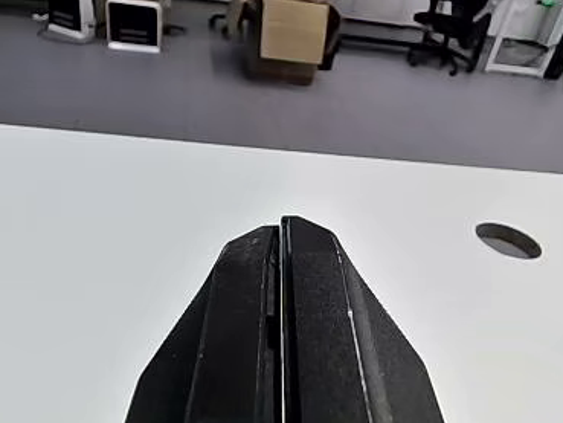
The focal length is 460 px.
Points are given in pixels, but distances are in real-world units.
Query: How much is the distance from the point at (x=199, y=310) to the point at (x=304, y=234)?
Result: 2.5 cm
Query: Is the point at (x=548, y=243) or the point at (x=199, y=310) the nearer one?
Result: the point at (x=199, y=310)
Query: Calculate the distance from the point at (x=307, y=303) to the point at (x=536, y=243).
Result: 46.4 cm
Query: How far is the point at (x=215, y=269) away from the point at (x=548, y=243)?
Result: 47.6 cm
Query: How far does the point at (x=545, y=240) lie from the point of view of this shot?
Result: 47.5 cm
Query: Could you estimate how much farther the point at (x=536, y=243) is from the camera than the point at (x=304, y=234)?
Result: 38.0 cm
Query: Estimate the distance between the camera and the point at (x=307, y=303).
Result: 6.9 cm
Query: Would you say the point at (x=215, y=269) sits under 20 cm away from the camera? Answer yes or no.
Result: yes
